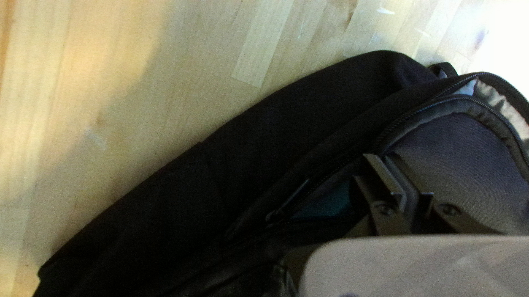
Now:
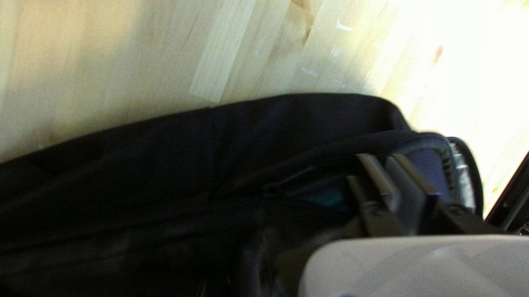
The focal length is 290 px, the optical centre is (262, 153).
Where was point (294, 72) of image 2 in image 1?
[335, 57]
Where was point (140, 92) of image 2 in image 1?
[185, 76]
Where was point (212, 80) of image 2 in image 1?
[254, 64]
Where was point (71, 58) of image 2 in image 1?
[120, 40]
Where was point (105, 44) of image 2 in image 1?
[153, 26]
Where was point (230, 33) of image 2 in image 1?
[274, 16]
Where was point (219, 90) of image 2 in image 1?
[262, 72]
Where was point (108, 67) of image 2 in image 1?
[155, 49]
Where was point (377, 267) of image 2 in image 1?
on the gripper
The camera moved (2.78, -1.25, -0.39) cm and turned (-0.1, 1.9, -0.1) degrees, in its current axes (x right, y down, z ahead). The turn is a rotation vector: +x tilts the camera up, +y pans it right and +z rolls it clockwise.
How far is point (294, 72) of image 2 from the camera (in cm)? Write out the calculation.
Match in image 1: (335, 57)
Lens distortion: small
Corrected for the turn = (335, 57) rotated by (0.1, -1.9, 0.1) degrees = (325, 57)
Disparity in x = 325 - 294 = 31 px
Pixels from centre = 325 - 262 = 63 px
Depth = (focal length * move right - pixels from centre * move ahead) / disparity = (290 * 2.78 - 63 * (-0.39)) / 31 = (806.2 - (-24.57)) / 31 = 830.77 / 31 = 26.8 cm
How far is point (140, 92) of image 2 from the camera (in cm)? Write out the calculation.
Match in image 1: (185, 76)
Lens distortion: small
Corrected for the turn = (185, 76) rotated by (0.1, -1.9, 0.1) degrees = (175, 75)
Disparity in x = 175 - 140 = 35 px
Pixels from centre = 175 - 262 = -87 px
Depth = (focal length * move right - pixels from centre * move ahead) / disparity = (290 * 2.78 - (-87) * (-0.39)) / 35 = (806.2 - 33.93) / 35 = 772.27 / 35 = 22.1 cm
